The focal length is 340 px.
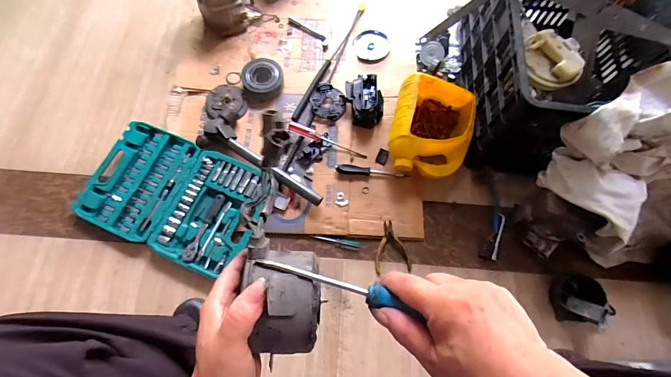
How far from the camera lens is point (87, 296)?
71.1 cm

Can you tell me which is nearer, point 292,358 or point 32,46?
point 292,358

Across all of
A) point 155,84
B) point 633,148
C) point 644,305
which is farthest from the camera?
point 155,84

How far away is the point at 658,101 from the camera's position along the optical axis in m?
0.618

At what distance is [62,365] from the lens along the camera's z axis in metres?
0.292

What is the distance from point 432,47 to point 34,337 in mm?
950

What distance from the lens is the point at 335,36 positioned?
0.963 meters

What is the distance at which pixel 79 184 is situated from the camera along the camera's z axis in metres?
0.819

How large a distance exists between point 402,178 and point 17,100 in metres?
1.020

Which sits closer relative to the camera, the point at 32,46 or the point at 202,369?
the point at 202,369

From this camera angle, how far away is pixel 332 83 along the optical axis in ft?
2.975

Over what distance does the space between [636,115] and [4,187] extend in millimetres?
1308

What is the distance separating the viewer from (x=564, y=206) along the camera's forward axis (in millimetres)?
650

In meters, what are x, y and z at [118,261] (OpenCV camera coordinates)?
(-0.471, 0.158, 0.743)

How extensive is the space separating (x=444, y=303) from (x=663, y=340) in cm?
83.3

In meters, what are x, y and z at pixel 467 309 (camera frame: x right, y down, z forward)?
(0.091, 0.084, 0.236)

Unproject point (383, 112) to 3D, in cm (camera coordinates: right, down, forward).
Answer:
(12.3, -19.3, 86.4)

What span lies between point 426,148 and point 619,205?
0.354 m

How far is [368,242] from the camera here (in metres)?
0.769

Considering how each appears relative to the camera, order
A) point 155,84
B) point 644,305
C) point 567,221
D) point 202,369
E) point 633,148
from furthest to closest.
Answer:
1. point 155,84
2. point 644,305
3. point 567,221
4. point 633,148
5. point 202,369

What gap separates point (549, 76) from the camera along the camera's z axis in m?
0.625

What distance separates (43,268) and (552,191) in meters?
1.067

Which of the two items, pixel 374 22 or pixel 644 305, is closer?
pixel 644 305
